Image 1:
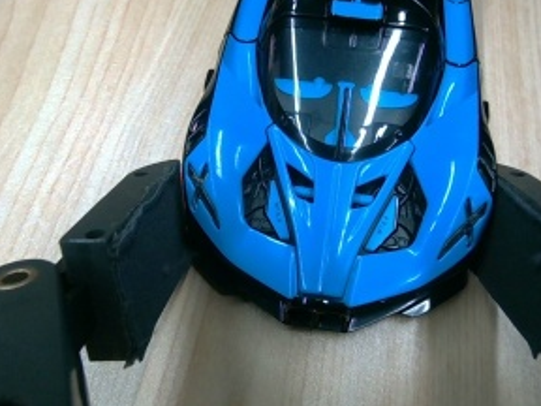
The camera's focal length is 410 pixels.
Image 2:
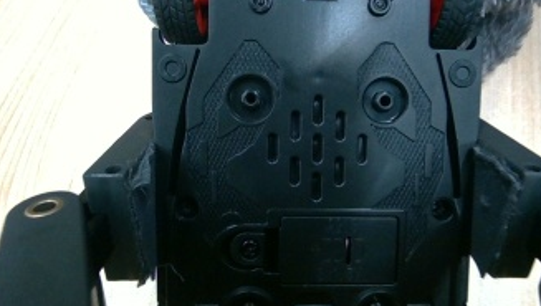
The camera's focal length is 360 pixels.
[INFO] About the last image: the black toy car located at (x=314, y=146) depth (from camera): 8.1 cm
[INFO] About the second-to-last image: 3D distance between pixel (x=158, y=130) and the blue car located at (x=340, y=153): 6.3 cm
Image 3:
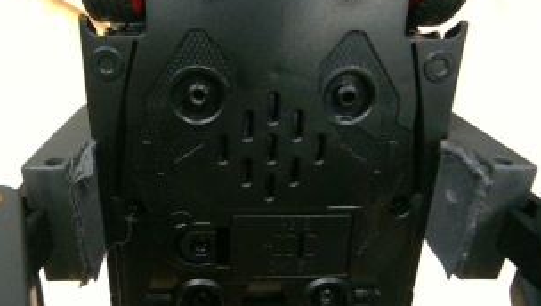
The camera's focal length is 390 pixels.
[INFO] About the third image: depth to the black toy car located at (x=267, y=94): 7.8 cm
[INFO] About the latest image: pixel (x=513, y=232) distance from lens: 7.5 cm
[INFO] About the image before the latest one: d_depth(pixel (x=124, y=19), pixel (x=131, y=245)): 11.6 cm
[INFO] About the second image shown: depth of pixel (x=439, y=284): 8.3 cm
